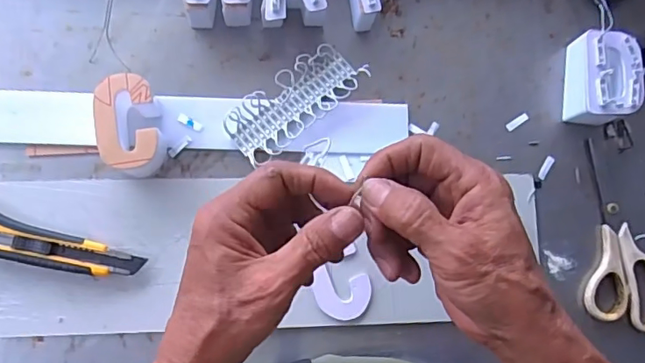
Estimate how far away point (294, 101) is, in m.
0.501
